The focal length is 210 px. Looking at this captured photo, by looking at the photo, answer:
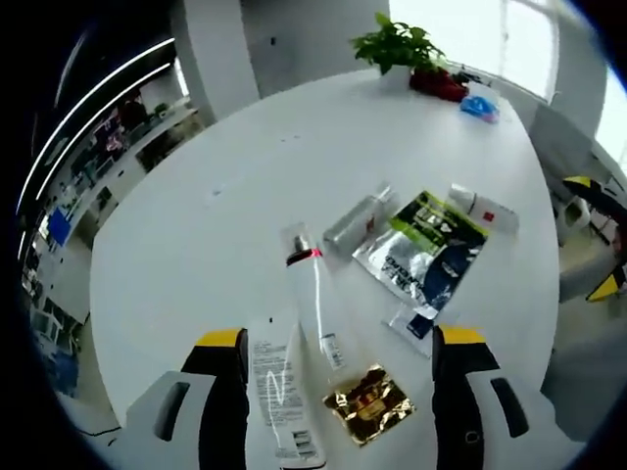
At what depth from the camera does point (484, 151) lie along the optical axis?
36.0 cm

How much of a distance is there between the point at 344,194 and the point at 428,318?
0.203 m

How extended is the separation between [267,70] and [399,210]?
3255 millimetres

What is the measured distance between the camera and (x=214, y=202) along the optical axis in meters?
0.329

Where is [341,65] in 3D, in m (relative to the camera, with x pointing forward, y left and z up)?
(1.790, -0.083, 2.077)

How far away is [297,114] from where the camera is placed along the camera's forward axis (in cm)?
55.0

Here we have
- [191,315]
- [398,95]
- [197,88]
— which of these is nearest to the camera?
[191,315]

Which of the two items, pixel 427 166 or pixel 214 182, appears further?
pixel 214 182

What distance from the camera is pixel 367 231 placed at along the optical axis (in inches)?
9.47

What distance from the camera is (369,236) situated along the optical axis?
9.60 inches

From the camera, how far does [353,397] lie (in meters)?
0.146

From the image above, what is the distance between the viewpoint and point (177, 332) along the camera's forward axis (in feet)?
0.626

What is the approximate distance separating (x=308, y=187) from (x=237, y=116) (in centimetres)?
66.6

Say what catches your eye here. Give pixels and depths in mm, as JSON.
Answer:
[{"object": "flat-lying white tube", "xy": [277, 387], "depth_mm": 138}, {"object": "crinkled gold sachet", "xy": [369, 403], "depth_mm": 140}, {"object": "slim white bottle", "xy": [313, 294], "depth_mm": 174}, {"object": "round white table", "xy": [225, 196], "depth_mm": 333}]

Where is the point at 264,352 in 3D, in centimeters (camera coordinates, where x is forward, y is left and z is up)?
(16.3, 6.4, -10.1)

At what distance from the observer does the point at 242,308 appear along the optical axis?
0.209m

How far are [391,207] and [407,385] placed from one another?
0.207m

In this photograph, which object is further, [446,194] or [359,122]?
[359,122]
